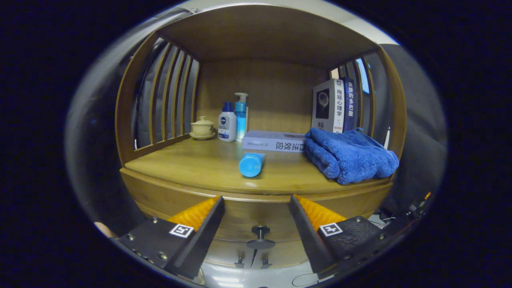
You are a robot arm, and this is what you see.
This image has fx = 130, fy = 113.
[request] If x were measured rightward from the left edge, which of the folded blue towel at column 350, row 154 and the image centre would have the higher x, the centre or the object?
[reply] the object
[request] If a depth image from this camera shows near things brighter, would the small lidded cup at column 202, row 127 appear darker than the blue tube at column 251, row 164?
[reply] yes
